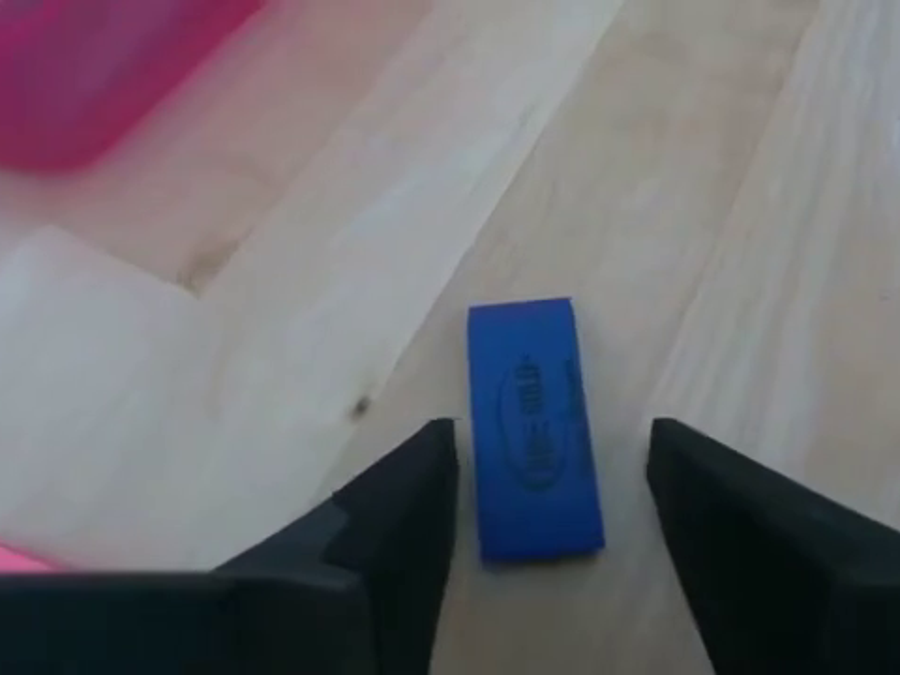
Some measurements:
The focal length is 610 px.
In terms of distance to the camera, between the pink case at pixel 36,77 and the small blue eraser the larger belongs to the pink case.
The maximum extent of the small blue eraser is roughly 4.3 cm.
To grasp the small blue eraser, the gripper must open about 1.8 cm.
